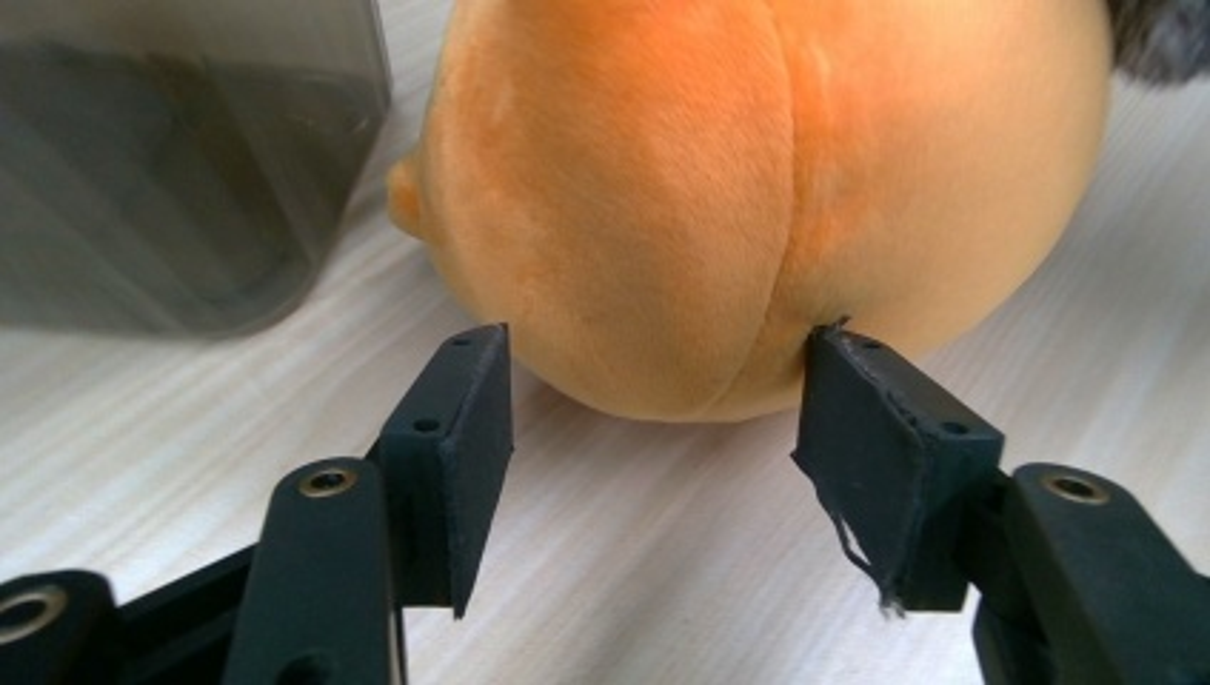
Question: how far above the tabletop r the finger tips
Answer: ~5.1 cm.

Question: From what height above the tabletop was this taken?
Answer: ~15.2 cm.

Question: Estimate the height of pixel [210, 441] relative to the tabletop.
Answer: ~0.0 cm.

